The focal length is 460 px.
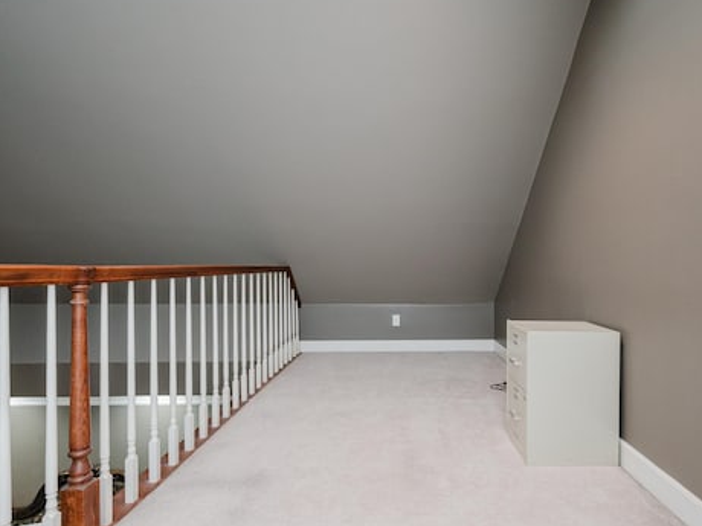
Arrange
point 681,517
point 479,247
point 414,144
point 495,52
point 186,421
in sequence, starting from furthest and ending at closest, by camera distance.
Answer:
point 479,247 > point 414,144 > point 495,52 > point 186,421 > point 681,517

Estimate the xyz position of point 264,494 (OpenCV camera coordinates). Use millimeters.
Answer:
(-308, 844, 1668)

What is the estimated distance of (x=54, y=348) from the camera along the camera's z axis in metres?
1.32

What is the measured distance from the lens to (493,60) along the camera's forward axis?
272 centimetres

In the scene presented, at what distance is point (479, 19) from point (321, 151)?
1329 mm

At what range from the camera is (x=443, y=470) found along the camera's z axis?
1.80 m

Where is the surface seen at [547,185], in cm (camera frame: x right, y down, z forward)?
(131, -52, 297)

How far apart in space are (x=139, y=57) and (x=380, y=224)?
1.99m

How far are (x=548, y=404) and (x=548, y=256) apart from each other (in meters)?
1.33

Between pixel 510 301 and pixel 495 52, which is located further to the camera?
pixel 510 301

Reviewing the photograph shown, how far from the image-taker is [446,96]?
2.94 metres

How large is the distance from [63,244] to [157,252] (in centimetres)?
80

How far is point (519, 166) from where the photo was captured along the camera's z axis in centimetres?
325

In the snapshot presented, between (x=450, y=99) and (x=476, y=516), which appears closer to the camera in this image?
(x=476, y=516)

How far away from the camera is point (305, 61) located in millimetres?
2868

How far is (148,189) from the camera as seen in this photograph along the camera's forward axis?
372cm

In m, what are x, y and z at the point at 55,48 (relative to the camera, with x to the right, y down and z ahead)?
(-1.76, -1.29, 2.97)

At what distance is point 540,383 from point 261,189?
255cm

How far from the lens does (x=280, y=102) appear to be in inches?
121

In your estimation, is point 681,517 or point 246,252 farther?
point 246,252

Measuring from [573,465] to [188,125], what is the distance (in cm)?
306

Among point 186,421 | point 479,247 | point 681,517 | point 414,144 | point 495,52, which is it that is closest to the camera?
point 681,517

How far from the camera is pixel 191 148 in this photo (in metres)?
3.39
